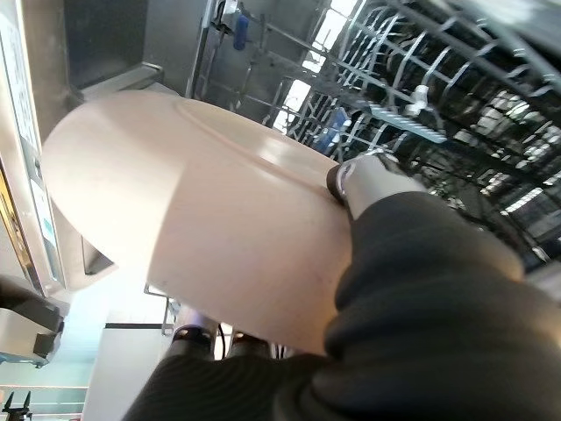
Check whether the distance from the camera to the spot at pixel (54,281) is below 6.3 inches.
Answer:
No.
